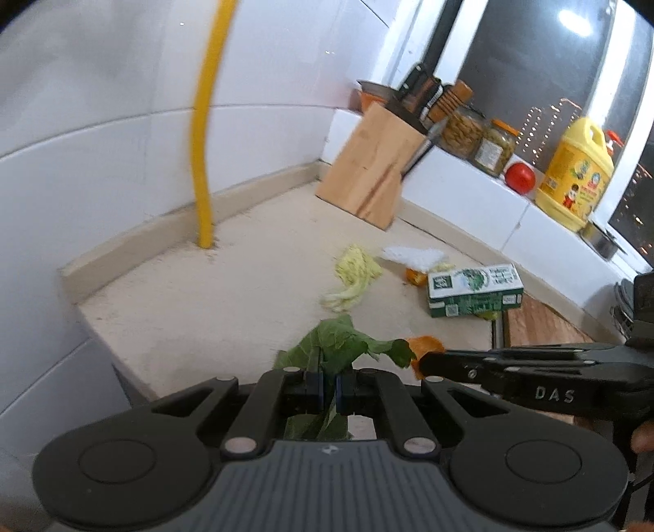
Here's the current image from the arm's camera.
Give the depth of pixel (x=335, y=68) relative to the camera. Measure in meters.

The depth is 0.475 m.

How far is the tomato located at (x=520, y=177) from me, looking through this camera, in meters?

Around 0.504 m.

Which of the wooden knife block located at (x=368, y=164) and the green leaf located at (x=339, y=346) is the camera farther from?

My answer is the wooden knife block.

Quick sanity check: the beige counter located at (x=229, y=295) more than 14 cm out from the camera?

yes

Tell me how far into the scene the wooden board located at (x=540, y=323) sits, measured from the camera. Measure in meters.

Roughly 0.435 m from the viewpoint.

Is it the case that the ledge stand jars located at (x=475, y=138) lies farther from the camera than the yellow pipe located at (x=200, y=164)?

yes

